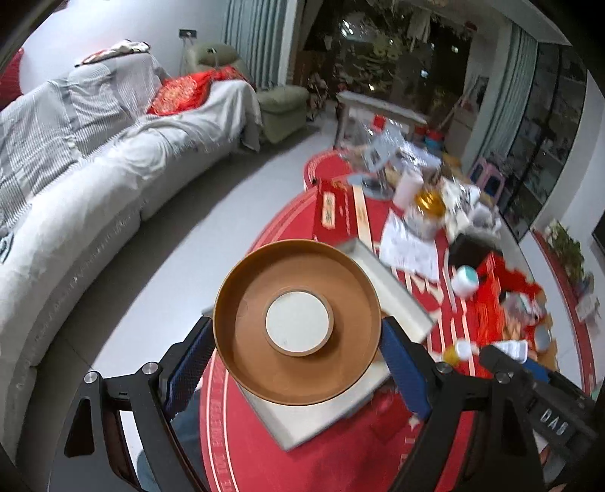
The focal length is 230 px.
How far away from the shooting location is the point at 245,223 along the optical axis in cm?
114.5

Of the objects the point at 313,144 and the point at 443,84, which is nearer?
the point at 313,144

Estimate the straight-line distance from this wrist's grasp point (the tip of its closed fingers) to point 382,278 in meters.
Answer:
0.291

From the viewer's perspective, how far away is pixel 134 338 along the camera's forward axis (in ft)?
2.169

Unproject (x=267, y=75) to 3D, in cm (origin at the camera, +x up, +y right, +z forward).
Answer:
(195.1, -31.1, 190.8)

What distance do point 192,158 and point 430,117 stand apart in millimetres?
3791

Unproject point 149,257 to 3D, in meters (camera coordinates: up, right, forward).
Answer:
(0.004, -0.667, 0.899)

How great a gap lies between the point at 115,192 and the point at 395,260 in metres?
0.877

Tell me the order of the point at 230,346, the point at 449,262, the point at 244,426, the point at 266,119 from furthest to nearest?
the point at 266,119 → the point at 449,262 → the point at 244,426 → the point at 230,346

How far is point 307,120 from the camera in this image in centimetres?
261.5

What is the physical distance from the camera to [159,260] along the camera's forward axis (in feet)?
2.960

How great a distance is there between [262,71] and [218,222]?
1958mm

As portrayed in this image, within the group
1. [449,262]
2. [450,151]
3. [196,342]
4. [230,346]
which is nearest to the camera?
[196,342]

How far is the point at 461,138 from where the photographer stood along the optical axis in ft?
7.909

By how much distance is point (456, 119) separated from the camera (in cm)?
253.3

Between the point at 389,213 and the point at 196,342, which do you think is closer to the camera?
the point at 196,342

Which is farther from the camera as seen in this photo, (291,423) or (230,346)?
(291,423)

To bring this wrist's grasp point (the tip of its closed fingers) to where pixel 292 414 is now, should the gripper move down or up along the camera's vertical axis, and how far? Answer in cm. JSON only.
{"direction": "down", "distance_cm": 16.2}

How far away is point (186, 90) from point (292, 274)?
1468 mm

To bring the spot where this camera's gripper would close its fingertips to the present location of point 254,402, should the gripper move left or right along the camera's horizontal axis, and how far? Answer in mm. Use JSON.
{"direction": "left", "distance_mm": 54}

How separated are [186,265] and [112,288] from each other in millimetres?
372

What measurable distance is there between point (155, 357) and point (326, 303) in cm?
79.2

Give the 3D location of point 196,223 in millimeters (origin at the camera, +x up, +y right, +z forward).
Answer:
(175, -503, 1084)

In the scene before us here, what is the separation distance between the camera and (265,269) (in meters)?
0.127

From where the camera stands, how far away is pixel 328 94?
10.182 ft

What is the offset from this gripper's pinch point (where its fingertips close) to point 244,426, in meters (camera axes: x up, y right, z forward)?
(-0.176, -0.066, 0.101)

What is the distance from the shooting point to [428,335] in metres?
0.349
